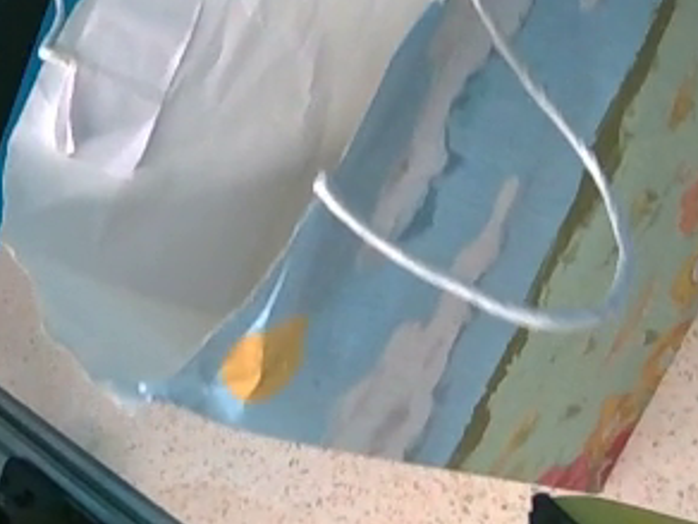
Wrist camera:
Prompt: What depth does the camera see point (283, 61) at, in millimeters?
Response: 380

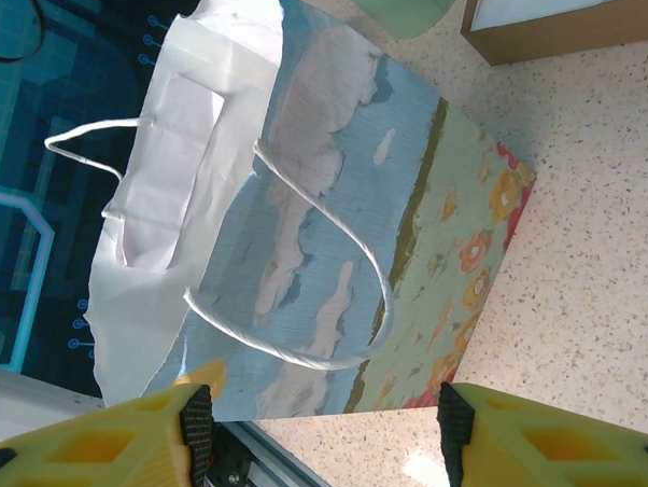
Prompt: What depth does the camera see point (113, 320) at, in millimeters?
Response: 272

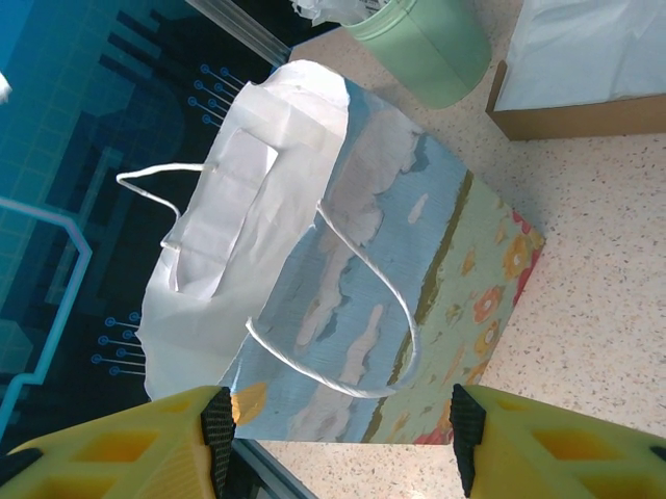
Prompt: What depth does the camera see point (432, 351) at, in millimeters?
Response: 305

